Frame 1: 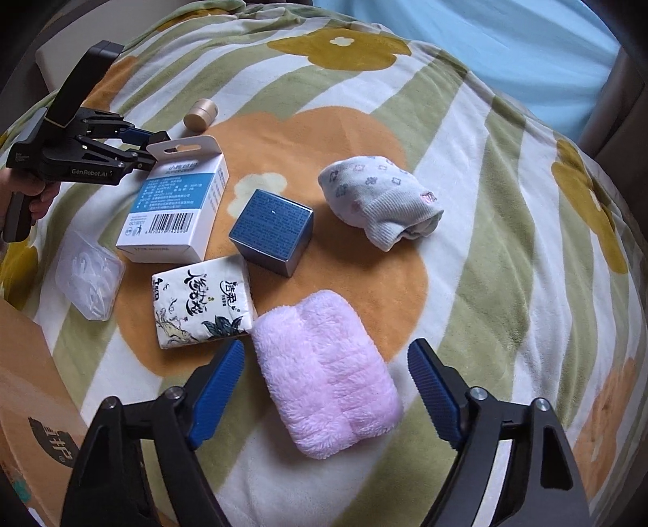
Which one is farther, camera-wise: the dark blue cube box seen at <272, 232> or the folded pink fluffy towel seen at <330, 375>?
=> The dark blue cube box.
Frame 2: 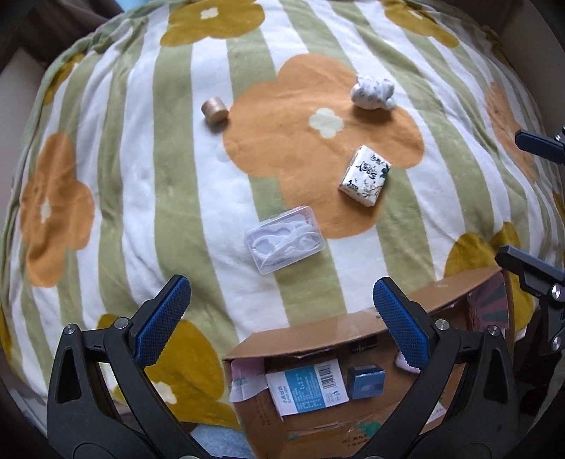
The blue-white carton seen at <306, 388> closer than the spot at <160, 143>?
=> Yes.
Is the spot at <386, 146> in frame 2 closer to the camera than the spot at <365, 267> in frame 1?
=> No.
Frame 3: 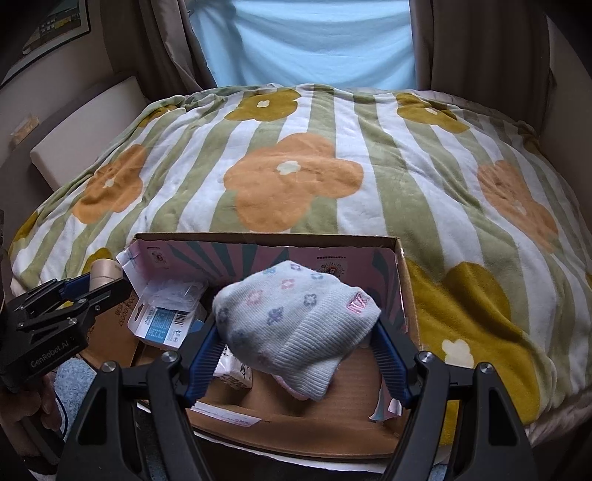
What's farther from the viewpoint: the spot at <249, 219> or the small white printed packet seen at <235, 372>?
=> The spot at <249, 219>.
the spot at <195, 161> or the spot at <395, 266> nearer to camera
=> The spot at <395, 266>.
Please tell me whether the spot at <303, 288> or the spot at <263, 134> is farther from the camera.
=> The spot at <263, 134>.
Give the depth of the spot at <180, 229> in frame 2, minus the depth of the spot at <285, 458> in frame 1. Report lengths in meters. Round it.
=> 0.16 m.
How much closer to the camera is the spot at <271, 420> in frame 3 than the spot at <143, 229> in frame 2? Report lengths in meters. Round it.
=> 0.14 m.
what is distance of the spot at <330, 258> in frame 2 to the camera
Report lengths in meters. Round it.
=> Around 0.25 m.
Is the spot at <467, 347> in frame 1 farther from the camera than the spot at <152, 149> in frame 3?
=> No.
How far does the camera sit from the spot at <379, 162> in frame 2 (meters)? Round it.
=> Around 0.23 m.
